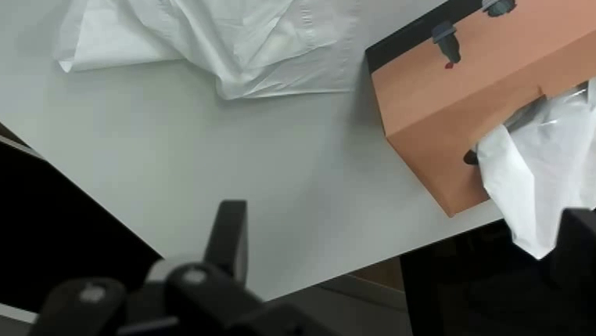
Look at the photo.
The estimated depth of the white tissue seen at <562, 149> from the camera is 417 millimetres.
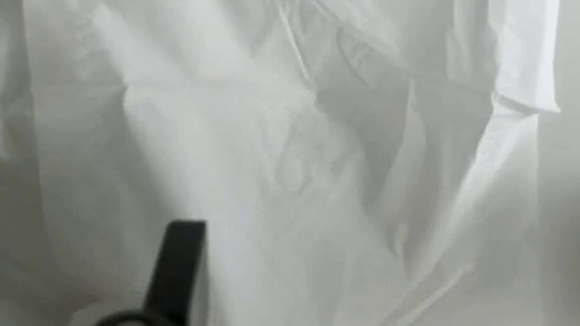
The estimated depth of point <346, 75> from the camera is 282 millimetres.
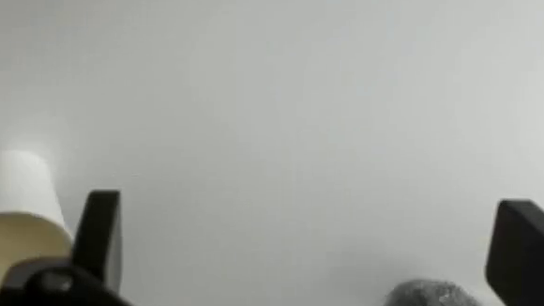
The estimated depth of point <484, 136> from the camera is 679 millimetres.
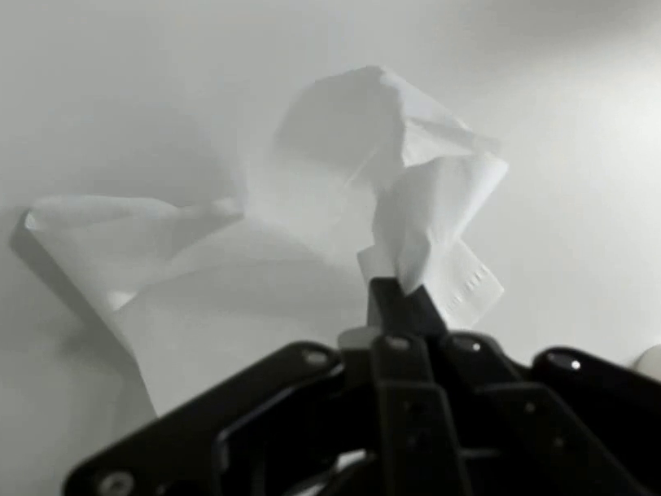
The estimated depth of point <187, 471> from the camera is 88 millimetres.
